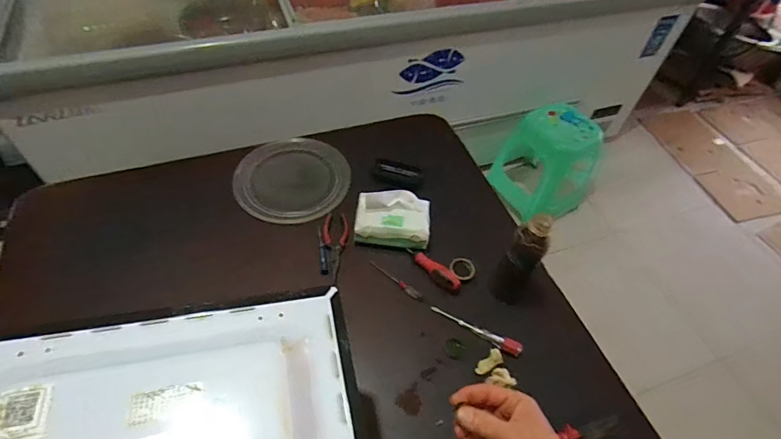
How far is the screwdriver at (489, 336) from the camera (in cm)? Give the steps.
Opposite edges: (430, 306), (521, 352)
True size across the line of sight ≈ 17.9 cm
Apparent size = √((521 - 430)² + (352 - 306)²) = 102 px
Focal length ≈ 420 px
Distance = focal length × true size / apparent size = 420 × 17.9 / 102 = 73.7 cm
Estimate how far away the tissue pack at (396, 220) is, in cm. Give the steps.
Opposite edges: (355, 219), (430, 219)
True size across the line of sight ≈ 14.7 cm
Apparent size = 430 - 355 = 75 px
Distance = focal length × true size / apparent size = 420 × 14.7 / 75 = 82.3 cm
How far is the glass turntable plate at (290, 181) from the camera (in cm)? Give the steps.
Opposite edges: (231, 182), (351, 182)
True size across the line of sight ≈ 26.3 cm
Apparent size = 351 - 231 = 120 px
Distance = focal length × true size / apparent size = 420 × 26.3 / 120 = 92.0 cm
